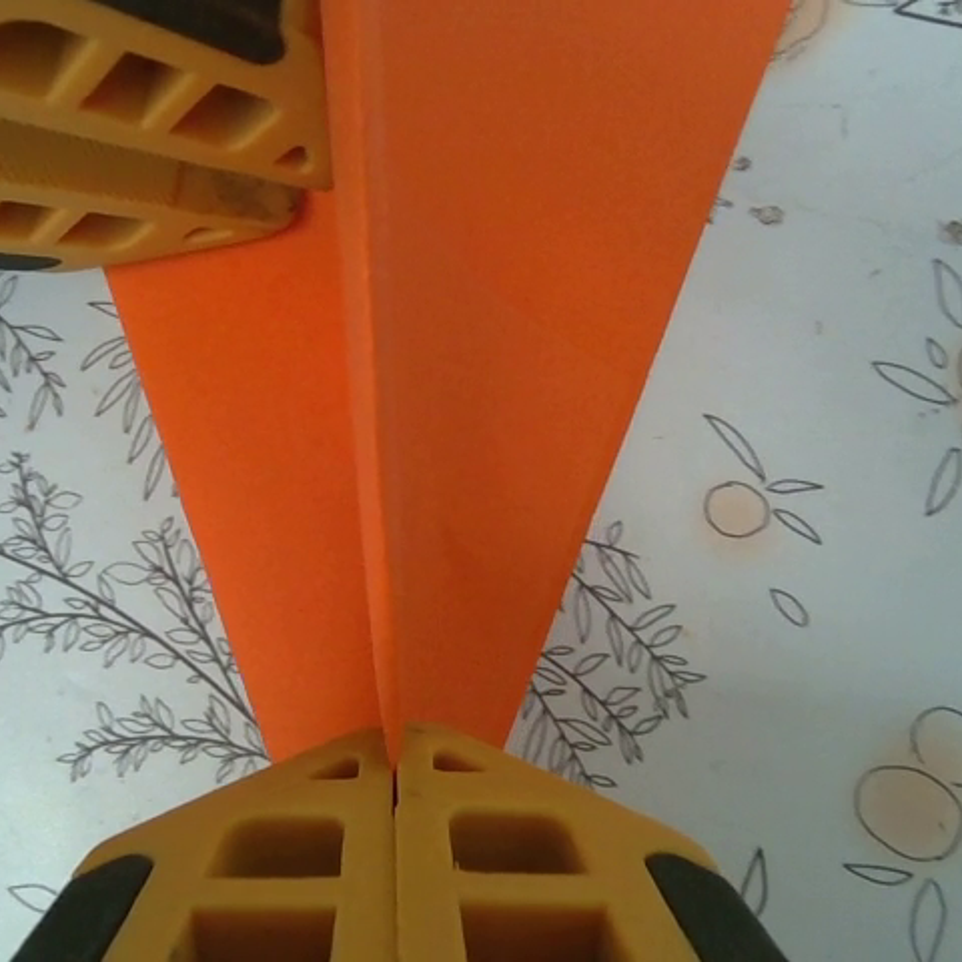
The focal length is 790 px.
### Determine how far the end effector tips are from the creased bright orange paper sheet at 395,385. Measure in centimetres. A rough figure will do.
5 cm

